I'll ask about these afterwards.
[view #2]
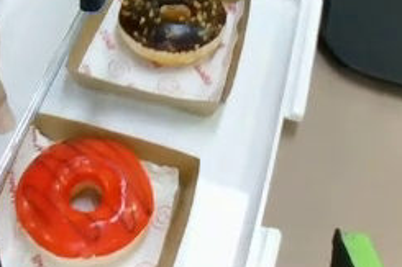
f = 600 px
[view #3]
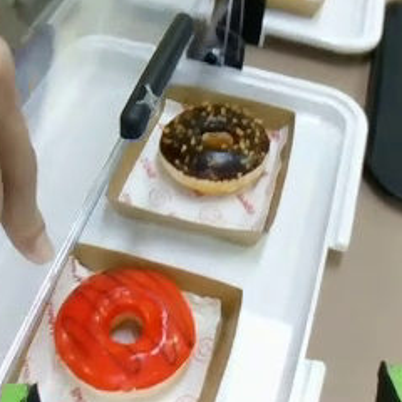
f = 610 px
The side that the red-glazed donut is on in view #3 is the left.
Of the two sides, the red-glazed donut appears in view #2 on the left.
